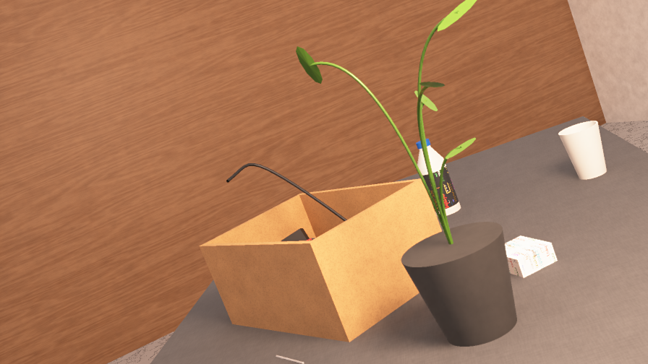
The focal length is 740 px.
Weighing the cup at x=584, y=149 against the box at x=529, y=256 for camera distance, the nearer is the box.
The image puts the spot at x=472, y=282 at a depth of 0.951 meters.
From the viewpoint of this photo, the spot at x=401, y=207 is 1.243 meters away.
